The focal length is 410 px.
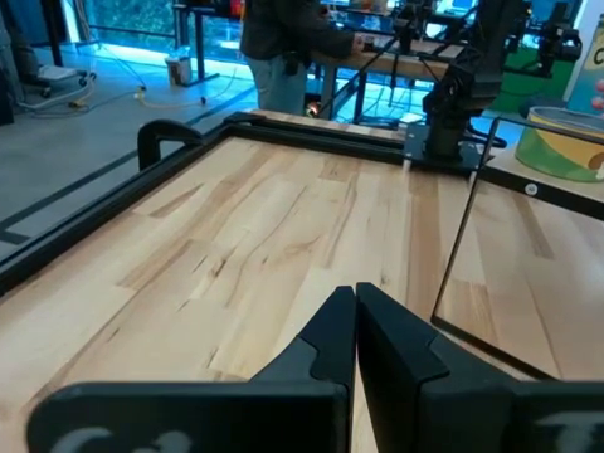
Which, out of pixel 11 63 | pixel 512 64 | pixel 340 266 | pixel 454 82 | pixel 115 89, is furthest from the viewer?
pixel 115 89

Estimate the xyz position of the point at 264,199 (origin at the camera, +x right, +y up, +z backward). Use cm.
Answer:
(-4.7, 3.4, -51.9)

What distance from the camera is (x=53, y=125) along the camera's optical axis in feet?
9.440

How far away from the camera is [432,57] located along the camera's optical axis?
1.707 m

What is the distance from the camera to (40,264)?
0.365 meters

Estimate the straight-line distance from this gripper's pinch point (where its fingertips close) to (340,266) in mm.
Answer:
301

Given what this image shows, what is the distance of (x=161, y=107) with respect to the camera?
342.6 centimetres

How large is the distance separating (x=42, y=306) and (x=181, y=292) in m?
0.106

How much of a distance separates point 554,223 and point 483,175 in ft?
1.085

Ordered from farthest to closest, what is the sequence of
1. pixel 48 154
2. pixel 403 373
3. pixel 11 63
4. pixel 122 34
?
pixel 122 34, pixel 11 63, pixel 48 154, pixel 403 373

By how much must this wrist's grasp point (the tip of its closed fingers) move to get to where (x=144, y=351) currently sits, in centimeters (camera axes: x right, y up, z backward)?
(-12.8, -7.1, -18.8)

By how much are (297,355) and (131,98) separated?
3.959m

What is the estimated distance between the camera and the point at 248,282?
0.374m

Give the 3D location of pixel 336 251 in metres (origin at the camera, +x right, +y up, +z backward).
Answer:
(0.037, -0.026, -0.432)

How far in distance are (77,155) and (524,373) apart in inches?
106.36

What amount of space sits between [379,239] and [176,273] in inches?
8.62

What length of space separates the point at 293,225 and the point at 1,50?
11.002 ft

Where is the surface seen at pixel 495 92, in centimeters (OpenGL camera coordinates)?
(28.2, 19.5, -58.5)

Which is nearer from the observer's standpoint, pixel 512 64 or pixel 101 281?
pixel 101 281

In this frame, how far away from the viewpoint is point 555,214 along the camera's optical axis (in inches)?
21.80

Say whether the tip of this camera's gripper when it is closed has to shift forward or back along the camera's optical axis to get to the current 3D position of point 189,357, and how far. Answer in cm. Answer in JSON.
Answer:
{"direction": "forward", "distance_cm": 18.6}

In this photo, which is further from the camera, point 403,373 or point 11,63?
point 11,63

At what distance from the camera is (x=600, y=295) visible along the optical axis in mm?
400

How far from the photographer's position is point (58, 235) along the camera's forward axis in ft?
1.263

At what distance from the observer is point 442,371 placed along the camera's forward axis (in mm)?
60

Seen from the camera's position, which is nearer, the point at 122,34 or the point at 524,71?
the point at 524,71

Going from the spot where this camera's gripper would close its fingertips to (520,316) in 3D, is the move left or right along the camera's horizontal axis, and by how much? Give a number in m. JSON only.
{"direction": "right", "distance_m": 0.185}
